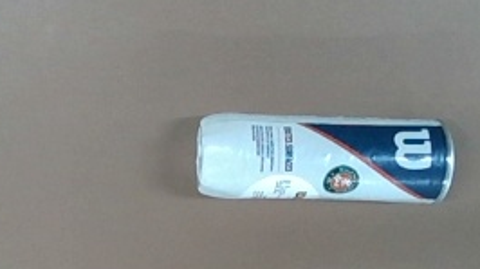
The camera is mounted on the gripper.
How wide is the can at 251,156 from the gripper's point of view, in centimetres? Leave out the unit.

7.0

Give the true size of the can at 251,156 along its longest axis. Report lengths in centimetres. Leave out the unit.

22.0

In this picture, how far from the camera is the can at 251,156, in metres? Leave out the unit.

0.582

